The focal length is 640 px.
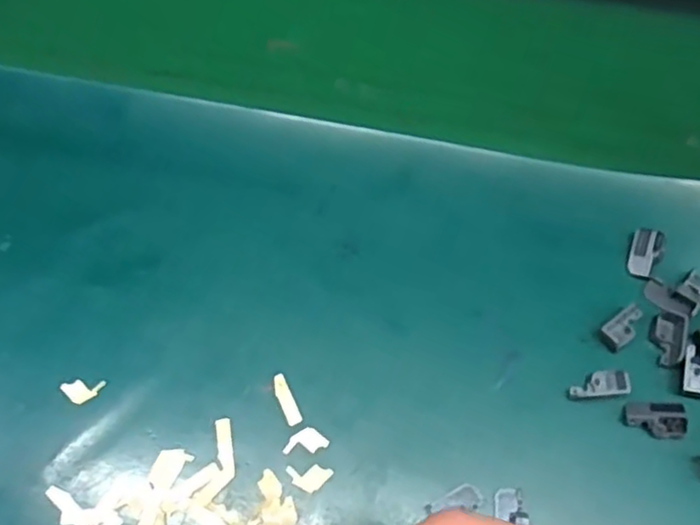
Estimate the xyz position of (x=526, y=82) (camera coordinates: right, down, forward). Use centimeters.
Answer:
(9.9, -10.1, 36.1)

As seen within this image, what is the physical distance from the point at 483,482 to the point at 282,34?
0.891 ft

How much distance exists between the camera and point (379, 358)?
0.27 metres

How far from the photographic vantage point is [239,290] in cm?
28.8

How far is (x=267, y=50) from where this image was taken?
381 millimetres

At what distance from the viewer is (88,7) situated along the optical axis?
0.40 m

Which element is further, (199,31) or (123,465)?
(199,31)

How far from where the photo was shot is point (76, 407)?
0.27 m

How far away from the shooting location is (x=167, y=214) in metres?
0.30

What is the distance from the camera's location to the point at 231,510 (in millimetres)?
247

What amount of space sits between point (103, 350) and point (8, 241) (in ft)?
0.25

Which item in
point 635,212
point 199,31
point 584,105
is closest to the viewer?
point 635,212

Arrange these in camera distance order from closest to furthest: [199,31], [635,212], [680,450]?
[680,450]
[635,212]
[199,31]

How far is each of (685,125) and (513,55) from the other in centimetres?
10.0

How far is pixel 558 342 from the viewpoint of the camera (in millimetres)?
274

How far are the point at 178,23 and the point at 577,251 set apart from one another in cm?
27.2

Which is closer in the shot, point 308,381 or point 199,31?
point 308,381

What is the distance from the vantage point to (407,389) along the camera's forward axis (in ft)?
0.87

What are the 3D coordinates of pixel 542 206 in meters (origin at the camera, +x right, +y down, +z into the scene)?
(0.089, -0.026, 0.298)

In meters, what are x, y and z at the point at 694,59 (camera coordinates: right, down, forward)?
(0.193, -0.114, 0.360)

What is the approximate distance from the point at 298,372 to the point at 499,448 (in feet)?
0.28

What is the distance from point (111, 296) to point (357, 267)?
0.364ft

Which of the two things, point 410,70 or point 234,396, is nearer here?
point 234,396
